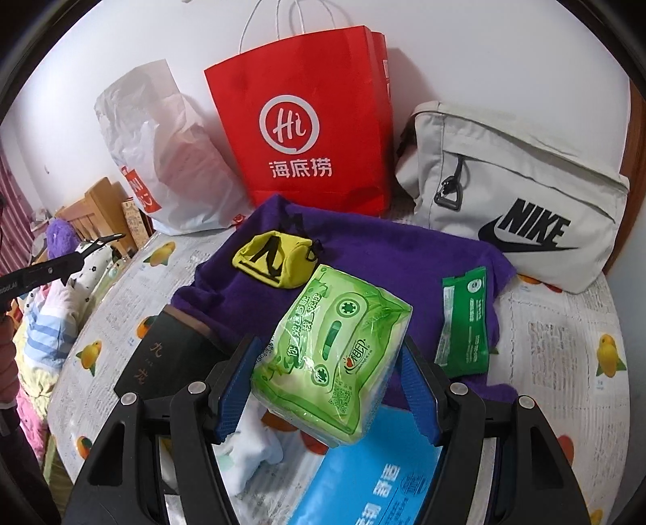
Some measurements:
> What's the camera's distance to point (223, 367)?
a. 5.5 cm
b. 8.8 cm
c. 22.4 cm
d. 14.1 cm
b.
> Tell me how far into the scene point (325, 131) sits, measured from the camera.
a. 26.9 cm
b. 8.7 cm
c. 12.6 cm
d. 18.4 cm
a.
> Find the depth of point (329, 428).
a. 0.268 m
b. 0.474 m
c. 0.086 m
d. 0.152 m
c.
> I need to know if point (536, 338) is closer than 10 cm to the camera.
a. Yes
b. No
b.
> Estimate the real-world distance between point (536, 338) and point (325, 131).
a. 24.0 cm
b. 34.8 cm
b.
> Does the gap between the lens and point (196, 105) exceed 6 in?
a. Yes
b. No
a.
